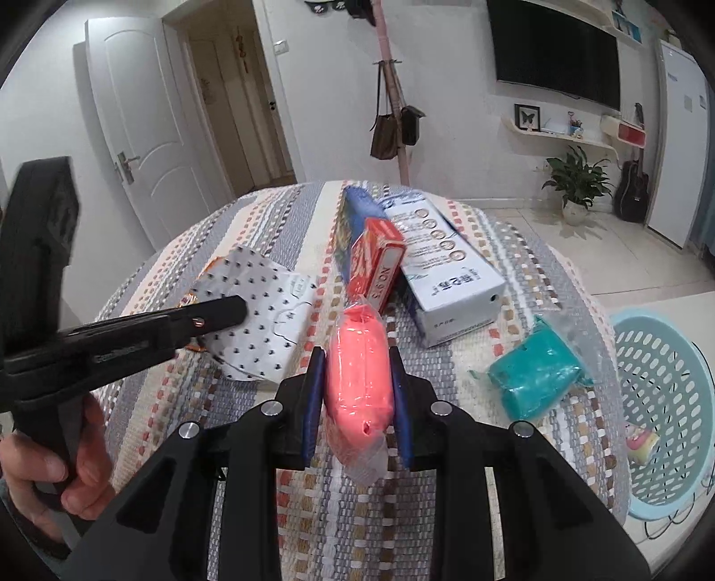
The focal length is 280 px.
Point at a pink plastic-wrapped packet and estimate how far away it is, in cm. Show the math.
Position in the image: (358, 390)
Edge pixels: (326, 394), (392, 390)
Size in the image = sqrt((392 - 326)^2 + (394 - 390)^2) = 66 px
Physical size: about 2.3 cm
Distance from the camera = focal length * physical size / size in the image = 280 * 2.3 / 66 = 9.8 cm
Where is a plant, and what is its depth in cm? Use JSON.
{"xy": [582, 182], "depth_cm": 118.1}
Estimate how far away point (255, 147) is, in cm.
278.6
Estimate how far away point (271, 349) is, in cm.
16.0
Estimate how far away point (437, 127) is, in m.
1.402
